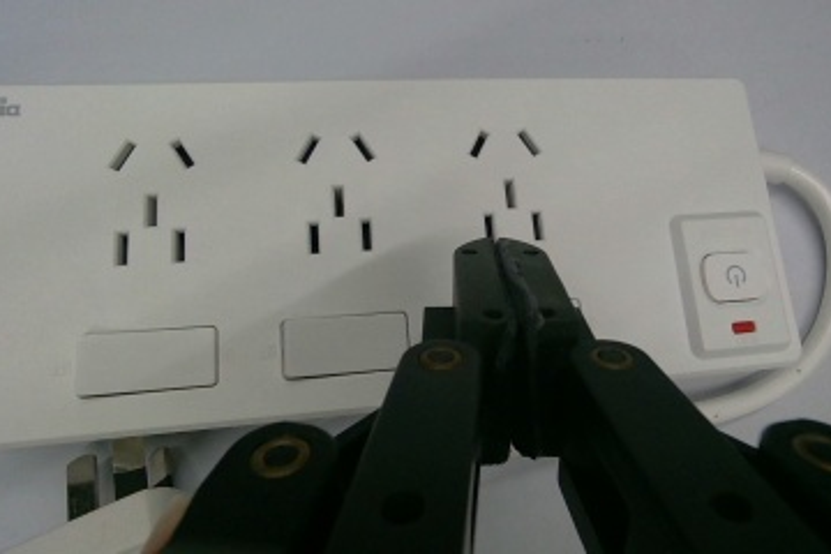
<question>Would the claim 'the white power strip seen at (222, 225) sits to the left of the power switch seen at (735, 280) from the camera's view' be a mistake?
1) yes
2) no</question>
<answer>2</answer>
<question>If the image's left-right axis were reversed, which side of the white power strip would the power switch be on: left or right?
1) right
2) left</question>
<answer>2</answer>
